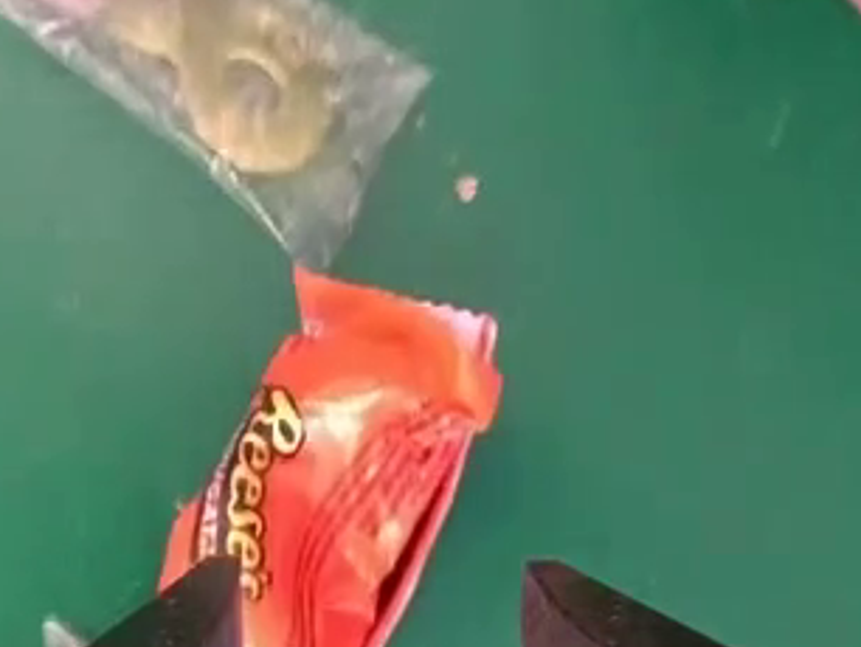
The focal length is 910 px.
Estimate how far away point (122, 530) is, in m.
0.15
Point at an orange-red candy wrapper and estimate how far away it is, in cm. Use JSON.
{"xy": [324, 502], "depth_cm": 13.9}
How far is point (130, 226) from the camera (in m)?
0.15
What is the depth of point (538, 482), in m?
0.16
